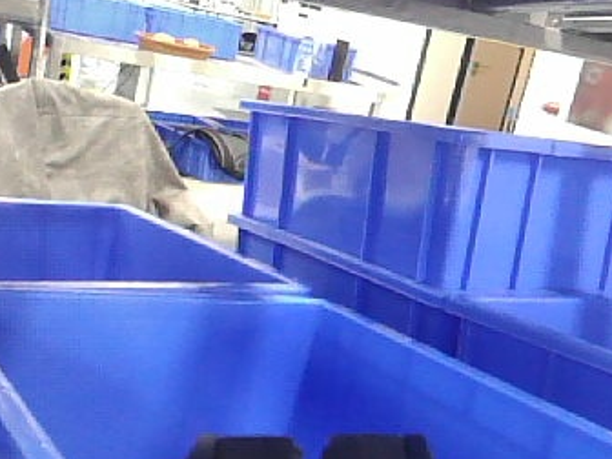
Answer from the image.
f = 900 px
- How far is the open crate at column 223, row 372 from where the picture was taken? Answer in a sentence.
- The open crate at column 223, row 372 appears at a camera distance of 27.4 inches.
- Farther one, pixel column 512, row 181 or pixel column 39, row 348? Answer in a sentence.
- As for pixel column 512, row 181 and pixel column 39, row 348, the farther away is pixel column 512, row 181.
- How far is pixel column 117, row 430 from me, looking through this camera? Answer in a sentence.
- Pixel column 117, row 430 is at a depth of 26.2 inches.
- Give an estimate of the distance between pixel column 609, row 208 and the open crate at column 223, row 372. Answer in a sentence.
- The real-world distance between pixel column 609, row 208 and the open crate at column 223, row 372 is approximately 18.1 inches.
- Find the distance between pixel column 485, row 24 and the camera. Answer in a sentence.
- From the lens, pixel column 485, row 24 is about 49.2 inches away.
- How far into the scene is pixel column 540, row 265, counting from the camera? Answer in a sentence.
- Pixel column 540, row 265 is at a depth of 35.4 inches.
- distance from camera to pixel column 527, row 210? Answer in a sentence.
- The z-distance from the camera to pixel column 527, row 210 is 34.5 inches.
